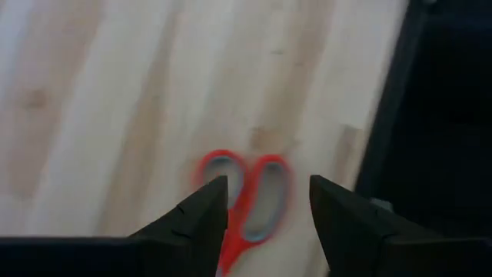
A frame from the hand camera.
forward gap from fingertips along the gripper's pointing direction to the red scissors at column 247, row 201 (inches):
3
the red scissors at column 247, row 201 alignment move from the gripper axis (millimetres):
left: 11, then down: 60
